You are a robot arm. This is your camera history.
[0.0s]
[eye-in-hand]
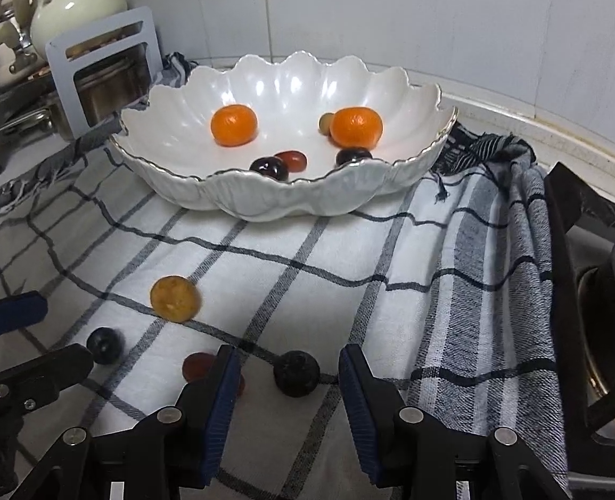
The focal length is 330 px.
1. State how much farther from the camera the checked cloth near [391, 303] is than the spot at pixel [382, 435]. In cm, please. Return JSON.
{"answer_cm": 10.6}
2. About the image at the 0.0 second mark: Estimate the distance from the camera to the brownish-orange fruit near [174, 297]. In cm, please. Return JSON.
{"answer_cm": 16.4}
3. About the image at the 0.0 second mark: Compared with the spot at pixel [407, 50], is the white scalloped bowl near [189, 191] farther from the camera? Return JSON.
{"answer": false}
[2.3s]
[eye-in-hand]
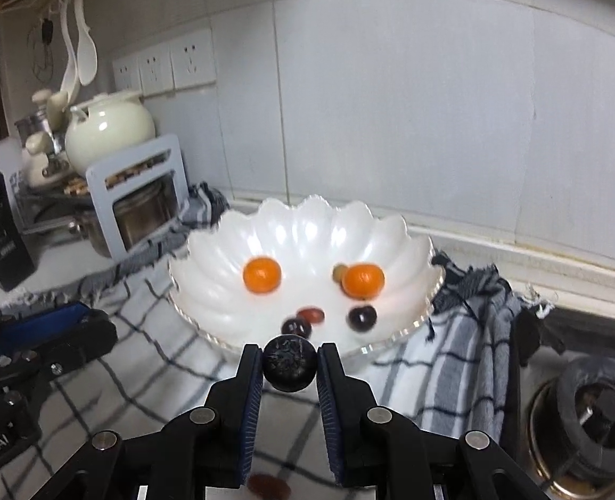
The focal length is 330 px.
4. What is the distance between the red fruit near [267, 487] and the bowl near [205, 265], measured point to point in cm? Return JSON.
{"answer_cm": 25.6}
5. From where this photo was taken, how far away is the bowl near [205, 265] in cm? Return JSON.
{"answer_cm": 37.3}
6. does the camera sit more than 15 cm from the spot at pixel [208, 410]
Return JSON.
{"answer": false}
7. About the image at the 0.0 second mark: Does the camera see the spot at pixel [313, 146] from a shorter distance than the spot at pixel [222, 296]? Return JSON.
{"answer": false}
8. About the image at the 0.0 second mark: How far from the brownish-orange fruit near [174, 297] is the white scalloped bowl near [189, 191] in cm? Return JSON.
{"answer_cm": 6.2}
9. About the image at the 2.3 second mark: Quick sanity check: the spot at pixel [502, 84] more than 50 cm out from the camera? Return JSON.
{"answer": false}
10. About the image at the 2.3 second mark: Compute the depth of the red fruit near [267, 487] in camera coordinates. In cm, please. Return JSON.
{"answer_cm": 18.8}
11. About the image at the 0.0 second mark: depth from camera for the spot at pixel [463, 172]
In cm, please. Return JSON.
{"answer_cm": 26.3}
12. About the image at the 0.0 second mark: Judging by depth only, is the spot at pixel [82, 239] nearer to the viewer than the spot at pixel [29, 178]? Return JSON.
{"answer": true}
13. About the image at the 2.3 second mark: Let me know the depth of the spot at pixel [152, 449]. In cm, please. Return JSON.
{"answer_cm": 6.5}
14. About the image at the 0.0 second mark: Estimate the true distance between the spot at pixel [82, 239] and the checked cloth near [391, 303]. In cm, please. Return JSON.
{"answer_cm": 24.2}
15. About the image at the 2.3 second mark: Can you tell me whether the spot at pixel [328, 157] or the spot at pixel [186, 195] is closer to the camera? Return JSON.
{"answer": "spot at pixel [328, 157]"}
